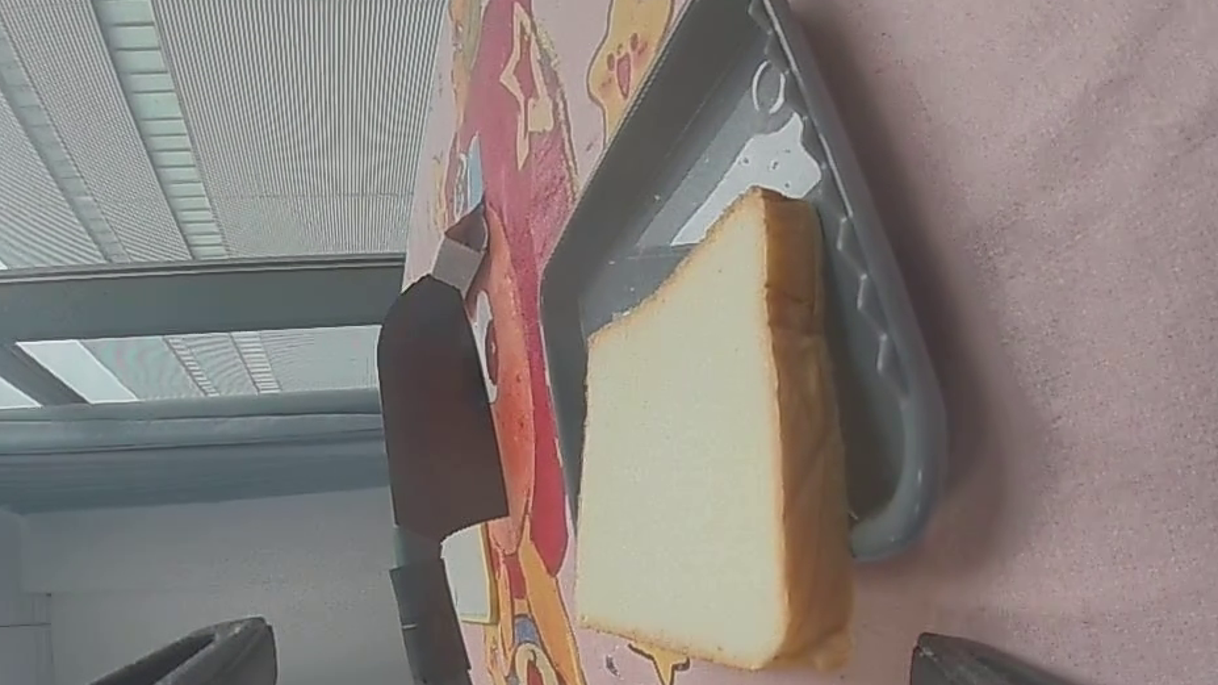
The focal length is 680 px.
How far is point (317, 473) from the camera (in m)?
2.870
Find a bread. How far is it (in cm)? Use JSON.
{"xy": [716, 534], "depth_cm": 10.5}
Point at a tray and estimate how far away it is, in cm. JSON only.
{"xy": [733, 113], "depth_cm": 13.1}
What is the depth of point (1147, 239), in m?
0.061
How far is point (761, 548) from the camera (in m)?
0.092
